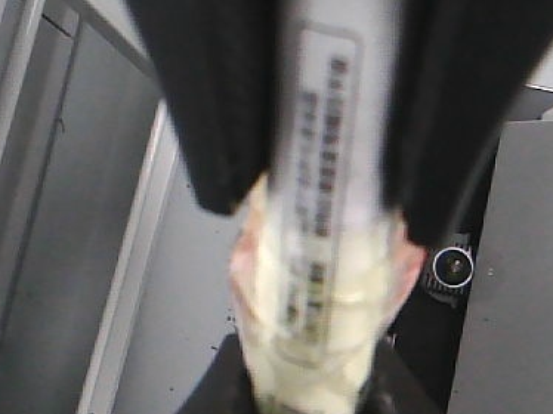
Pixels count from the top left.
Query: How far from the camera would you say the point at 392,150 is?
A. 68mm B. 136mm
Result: A. 68mm
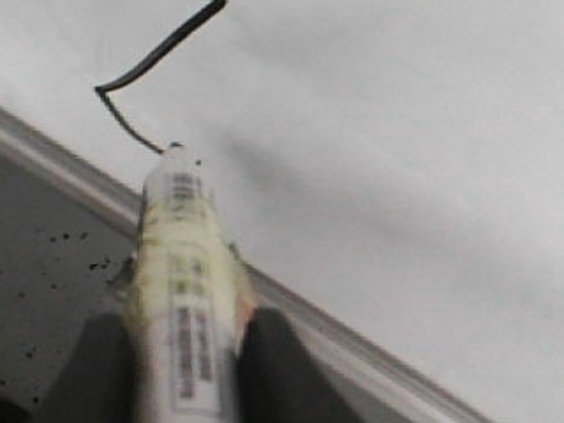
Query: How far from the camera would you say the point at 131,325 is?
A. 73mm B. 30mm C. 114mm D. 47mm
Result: C. 114mm
